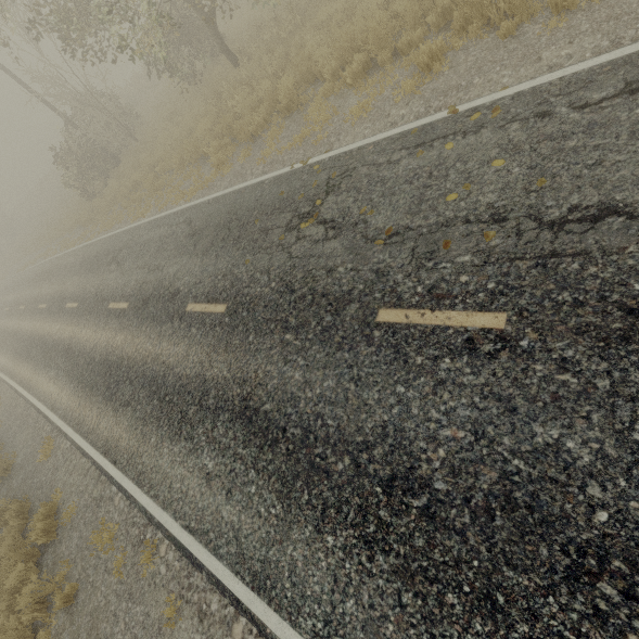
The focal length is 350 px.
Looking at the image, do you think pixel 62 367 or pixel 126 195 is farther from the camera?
pixel 126 195

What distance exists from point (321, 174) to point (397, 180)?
6.73 ft

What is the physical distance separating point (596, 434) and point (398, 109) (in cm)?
634

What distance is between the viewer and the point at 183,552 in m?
5.04

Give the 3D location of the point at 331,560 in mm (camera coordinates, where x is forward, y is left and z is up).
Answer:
(3587, -127, -2508)

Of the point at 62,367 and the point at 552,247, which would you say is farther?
the point at 62,367

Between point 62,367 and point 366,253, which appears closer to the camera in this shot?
point 366,253

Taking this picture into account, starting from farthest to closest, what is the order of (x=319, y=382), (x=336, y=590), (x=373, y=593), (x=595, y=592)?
(x=319, y=382)
(x=336, y=590)
(x=373, y=593)
(x=595, y=592)

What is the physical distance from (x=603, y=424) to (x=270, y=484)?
11.8 feet

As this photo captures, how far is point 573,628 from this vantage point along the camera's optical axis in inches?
93.5

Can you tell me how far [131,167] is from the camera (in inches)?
707

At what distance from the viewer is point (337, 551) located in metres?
3.58

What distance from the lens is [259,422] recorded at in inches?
196

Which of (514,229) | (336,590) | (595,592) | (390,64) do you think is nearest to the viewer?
(595,592)

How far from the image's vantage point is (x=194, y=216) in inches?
400

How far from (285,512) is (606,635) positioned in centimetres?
298

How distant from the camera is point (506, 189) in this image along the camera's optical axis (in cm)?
418

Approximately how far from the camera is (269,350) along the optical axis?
5.49 meters

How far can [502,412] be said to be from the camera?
3.16 m

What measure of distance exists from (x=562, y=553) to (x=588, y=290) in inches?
86.7

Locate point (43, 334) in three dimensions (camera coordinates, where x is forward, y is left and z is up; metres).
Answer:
(14.64, 11.57, -0.64)

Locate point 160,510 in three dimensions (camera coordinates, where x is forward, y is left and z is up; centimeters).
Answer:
(562, 259, -310)
